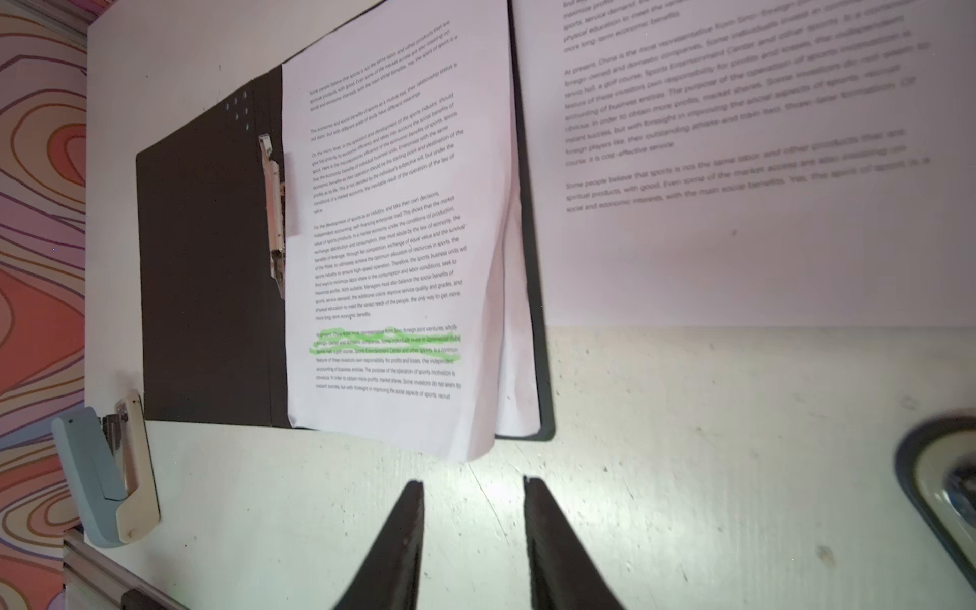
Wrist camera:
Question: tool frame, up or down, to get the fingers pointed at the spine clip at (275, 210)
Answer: up

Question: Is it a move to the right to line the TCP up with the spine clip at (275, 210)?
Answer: nope

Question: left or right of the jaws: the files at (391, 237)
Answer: left

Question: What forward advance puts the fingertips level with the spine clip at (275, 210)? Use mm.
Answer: 228 mm

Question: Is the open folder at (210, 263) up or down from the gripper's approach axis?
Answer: down

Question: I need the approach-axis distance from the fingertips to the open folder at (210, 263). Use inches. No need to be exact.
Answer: 11 in

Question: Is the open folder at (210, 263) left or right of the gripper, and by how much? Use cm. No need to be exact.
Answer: left by 27 cm

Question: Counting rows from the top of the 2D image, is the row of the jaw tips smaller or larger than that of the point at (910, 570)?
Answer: smaller

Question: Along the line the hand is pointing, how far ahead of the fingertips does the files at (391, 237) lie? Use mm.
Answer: 192 mm

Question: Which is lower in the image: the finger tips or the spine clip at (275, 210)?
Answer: the finger tips

